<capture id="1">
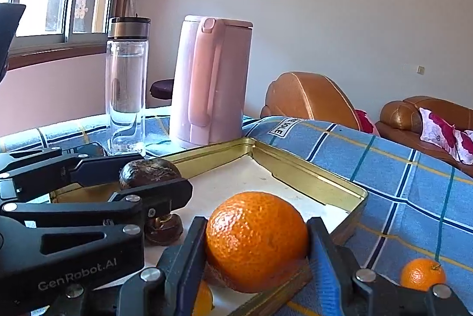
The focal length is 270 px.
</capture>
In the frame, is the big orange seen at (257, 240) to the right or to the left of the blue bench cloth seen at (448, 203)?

left

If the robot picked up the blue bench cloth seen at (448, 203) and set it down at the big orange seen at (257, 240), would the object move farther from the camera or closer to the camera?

closer

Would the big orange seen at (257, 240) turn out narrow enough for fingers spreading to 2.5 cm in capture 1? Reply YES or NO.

NO

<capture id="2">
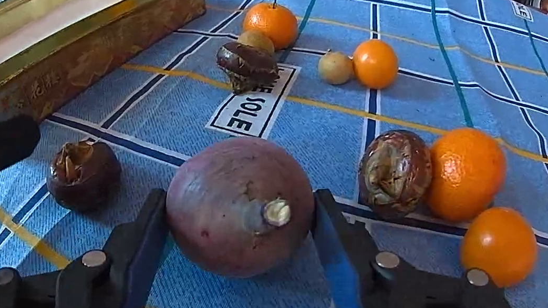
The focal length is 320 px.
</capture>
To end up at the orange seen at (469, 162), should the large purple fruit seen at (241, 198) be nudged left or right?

right

